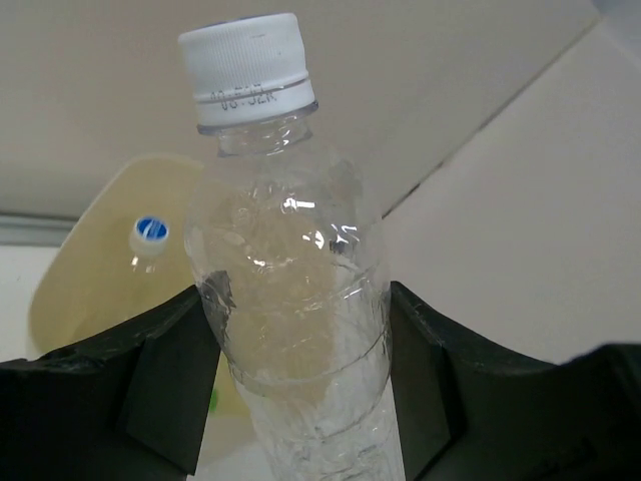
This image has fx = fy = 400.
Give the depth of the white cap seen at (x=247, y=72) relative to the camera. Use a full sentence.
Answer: The depth of the white cap seen at (x=247, y=72) is 9.4 centimetres.
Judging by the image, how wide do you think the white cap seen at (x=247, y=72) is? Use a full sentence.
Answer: The white cap seen at (x=247, y=72) is roughly 2.9 centimetres across.
